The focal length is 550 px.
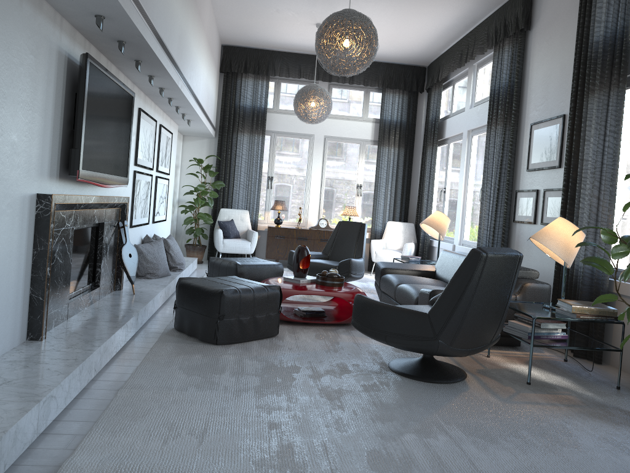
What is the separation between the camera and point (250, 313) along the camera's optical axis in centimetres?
372

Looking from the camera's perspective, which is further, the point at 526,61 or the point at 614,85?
the point at 526,61

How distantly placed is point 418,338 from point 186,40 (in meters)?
3.37

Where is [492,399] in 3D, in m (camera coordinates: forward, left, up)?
(2.93, -0.95, -0.99)

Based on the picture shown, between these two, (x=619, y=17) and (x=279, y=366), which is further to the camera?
(x=619, y=17)

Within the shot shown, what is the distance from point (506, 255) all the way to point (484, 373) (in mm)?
916

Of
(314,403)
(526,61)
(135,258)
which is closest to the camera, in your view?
(314,403)

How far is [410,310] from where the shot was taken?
121 inches

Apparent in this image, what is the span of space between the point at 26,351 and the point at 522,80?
503 centimetres

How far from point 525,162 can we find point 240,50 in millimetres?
4758

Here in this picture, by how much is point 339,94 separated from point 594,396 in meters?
6.36

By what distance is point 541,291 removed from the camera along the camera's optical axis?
400 centimetres

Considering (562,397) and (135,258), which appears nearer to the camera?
(562,397)

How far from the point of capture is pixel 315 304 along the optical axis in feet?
16.9

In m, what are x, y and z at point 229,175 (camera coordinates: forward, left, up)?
(8.37, 1.32, 0.60)

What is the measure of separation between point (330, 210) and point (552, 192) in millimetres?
4267

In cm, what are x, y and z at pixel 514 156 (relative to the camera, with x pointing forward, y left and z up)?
(554, -202, 59)

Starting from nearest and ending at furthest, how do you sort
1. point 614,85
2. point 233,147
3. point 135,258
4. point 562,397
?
1. point 562,397
2. point 614,85
3. point 135,258
4. point 233,147

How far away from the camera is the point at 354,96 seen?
8668 mm

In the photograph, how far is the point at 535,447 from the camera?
2.34 metres

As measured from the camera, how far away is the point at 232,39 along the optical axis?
8.02 m

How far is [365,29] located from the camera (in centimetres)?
414

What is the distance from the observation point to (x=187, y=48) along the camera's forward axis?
16.4 ft
